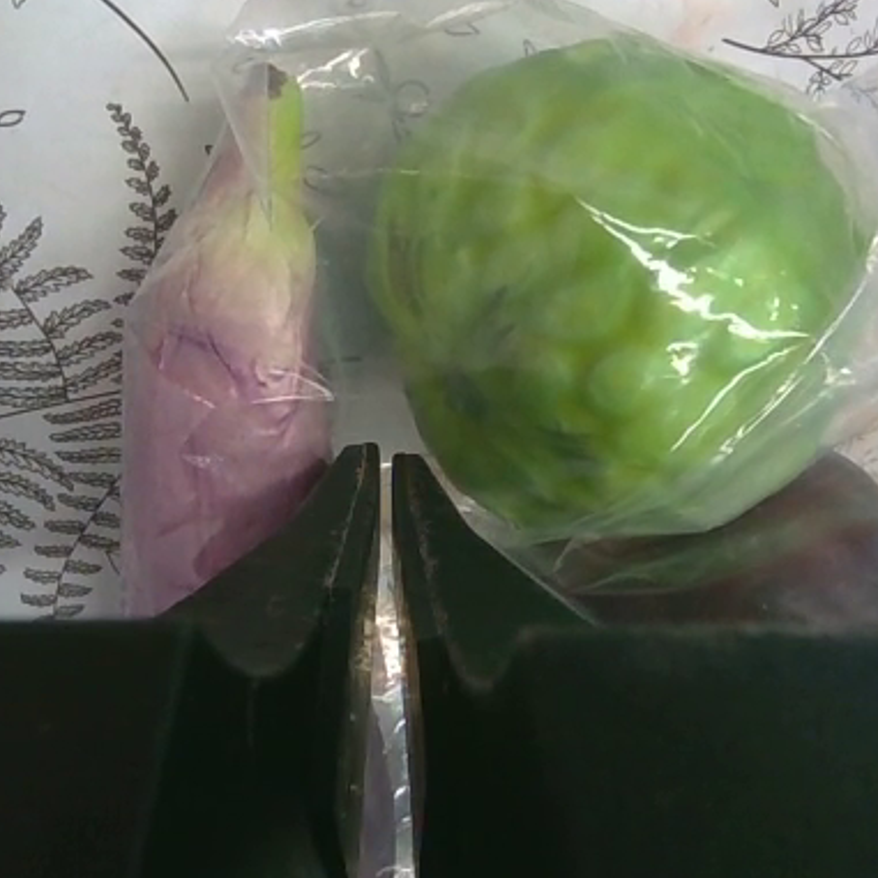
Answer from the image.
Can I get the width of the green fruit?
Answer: About 7.0 cm.
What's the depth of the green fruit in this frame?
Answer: About 11.3 cm.
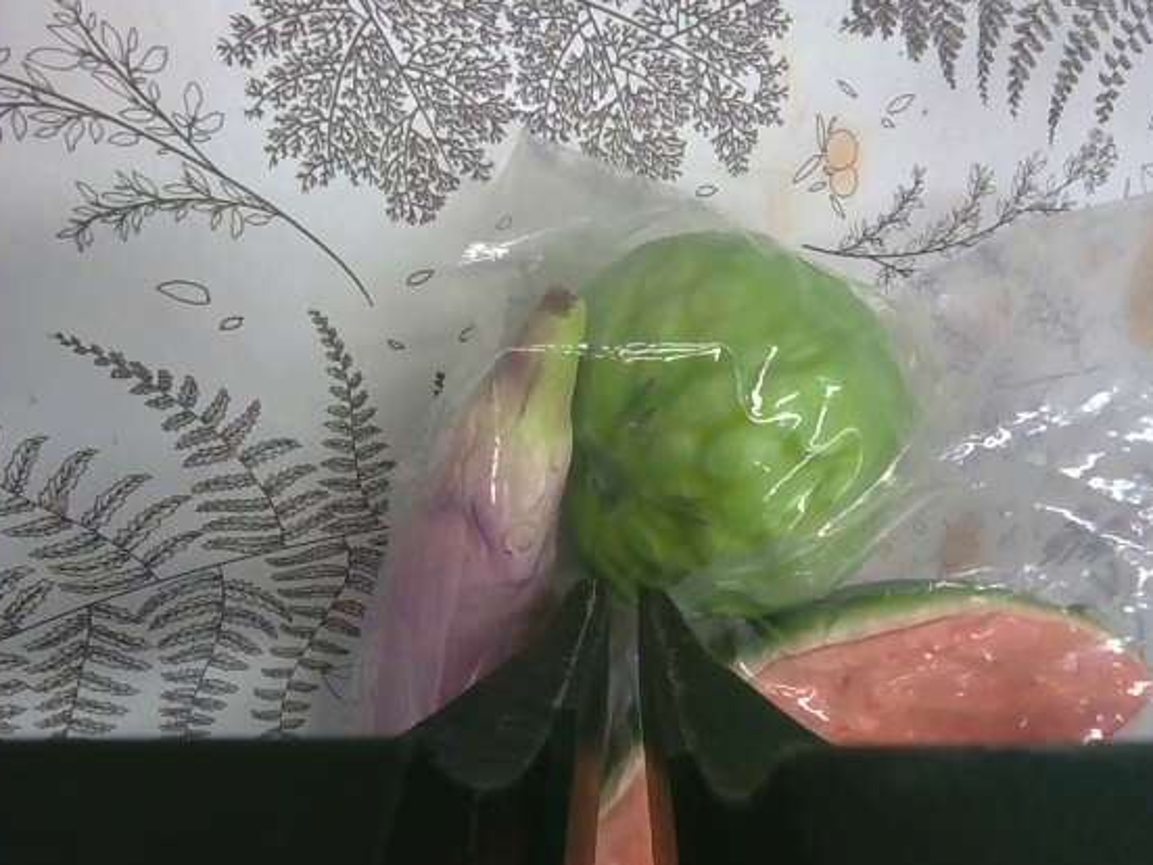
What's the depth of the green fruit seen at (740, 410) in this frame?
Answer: About 13.3 cm.
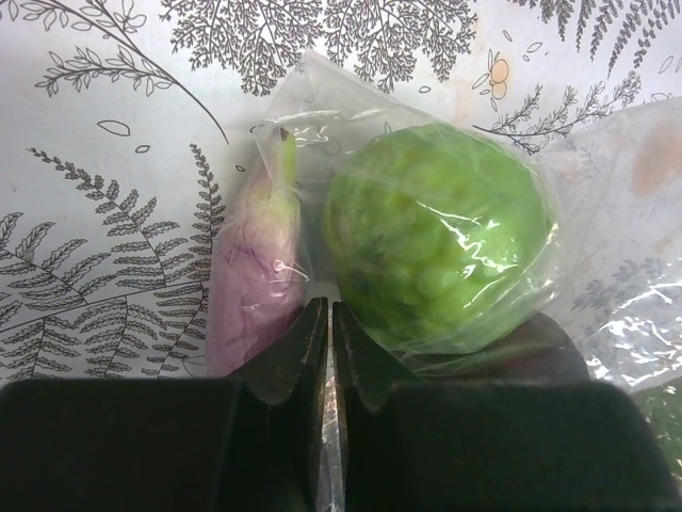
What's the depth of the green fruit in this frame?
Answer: About 11.1 cm.
